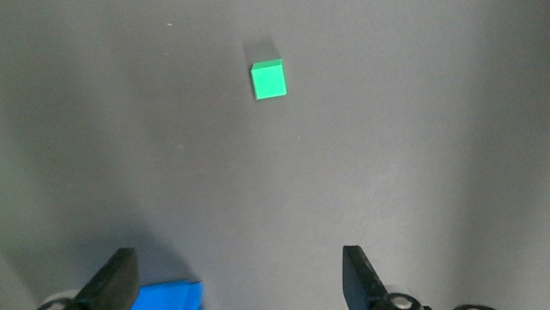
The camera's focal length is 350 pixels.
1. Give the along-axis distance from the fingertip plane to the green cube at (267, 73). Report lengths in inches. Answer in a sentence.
In the pointing direction, the distance still to close between the jaws and the green cube at (267, 73) is 10.1 inches.
